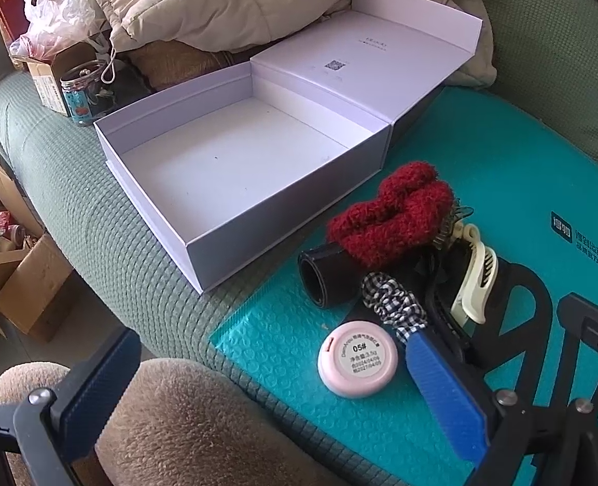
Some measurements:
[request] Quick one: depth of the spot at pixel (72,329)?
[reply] 23.2 inches
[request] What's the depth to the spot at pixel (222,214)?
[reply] 10.9 inches
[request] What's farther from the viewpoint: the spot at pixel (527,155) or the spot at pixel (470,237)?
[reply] The spot at pixel (527,155)
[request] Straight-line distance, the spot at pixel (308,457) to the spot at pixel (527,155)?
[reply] 19.1 inches
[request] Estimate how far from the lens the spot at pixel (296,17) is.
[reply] 14.4 inches
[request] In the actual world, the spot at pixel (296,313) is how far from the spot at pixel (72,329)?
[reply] 25.9 inches
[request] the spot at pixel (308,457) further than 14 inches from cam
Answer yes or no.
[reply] No
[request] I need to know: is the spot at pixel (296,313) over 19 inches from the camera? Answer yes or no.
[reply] No
